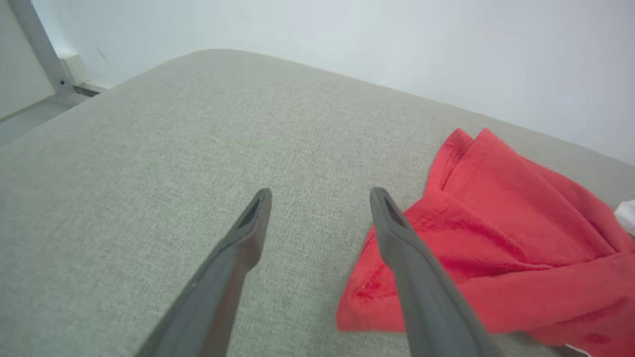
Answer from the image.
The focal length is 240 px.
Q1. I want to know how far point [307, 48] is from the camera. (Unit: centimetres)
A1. 55 centimetres

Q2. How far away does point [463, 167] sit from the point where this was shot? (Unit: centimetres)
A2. 24 centimetres

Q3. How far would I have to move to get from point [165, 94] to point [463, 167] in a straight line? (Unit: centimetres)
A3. 33 centimetres

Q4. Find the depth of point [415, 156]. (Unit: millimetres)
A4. 249 millimetres

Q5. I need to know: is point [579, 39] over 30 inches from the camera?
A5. no

